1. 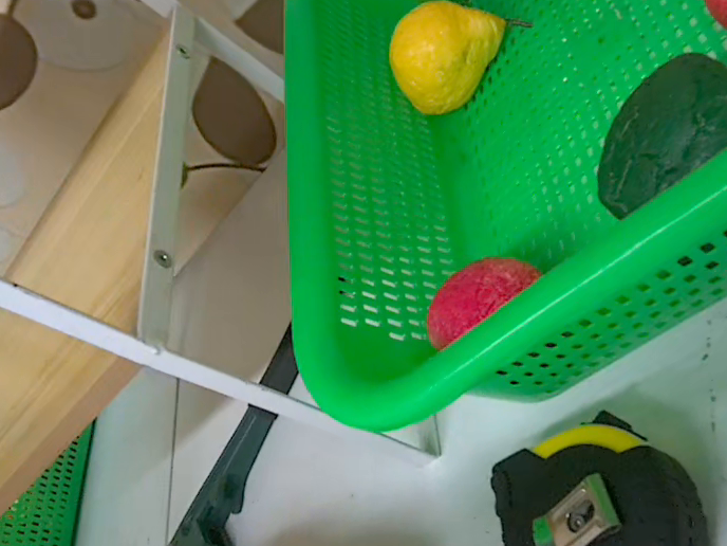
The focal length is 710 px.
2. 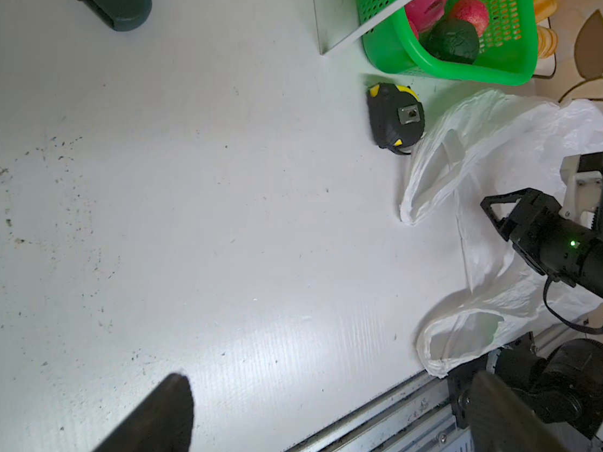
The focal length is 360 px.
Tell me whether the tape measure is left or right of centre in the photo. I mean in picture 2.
right
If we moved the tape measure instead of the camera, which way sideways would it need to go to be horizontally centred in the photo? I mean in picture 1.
left
